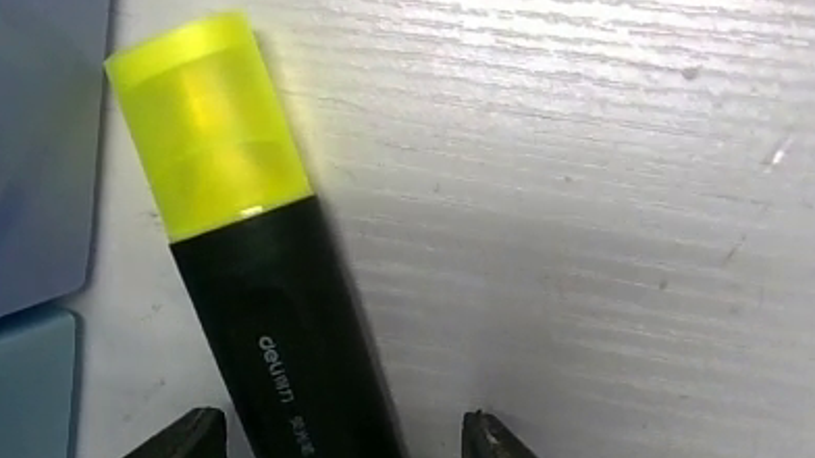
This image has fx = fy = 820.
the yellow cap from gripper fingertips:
58 mm
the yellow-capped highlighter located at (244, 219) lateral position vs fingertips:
15 mm to the left
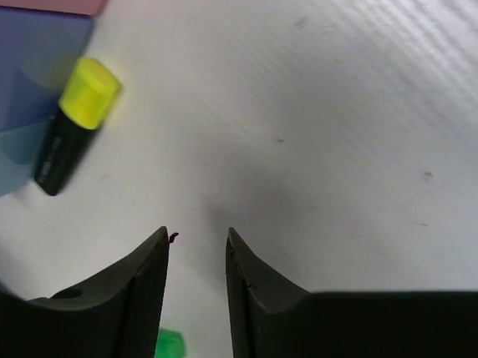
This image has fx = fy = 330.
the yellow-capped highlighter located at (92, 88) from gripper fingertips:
102 mm
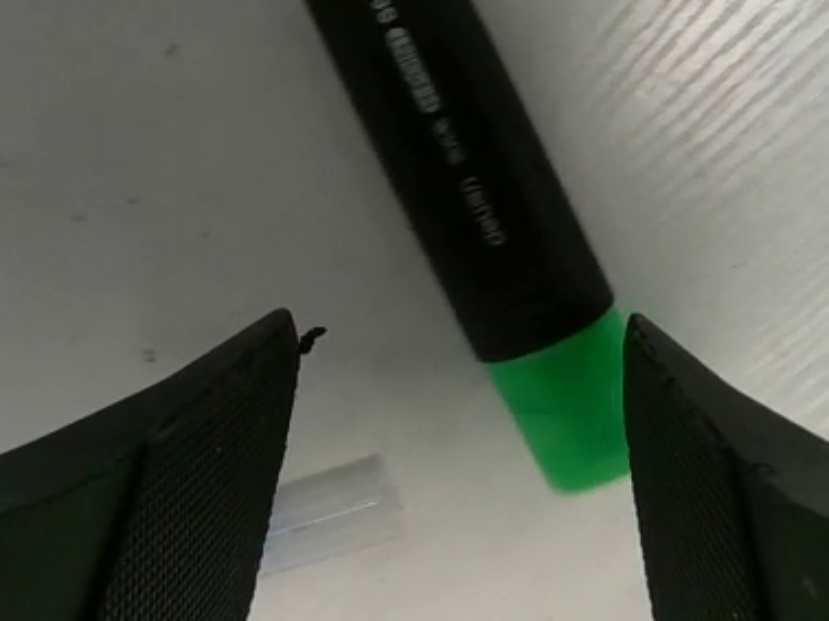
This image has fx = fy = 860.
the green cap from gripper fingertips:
21 mm
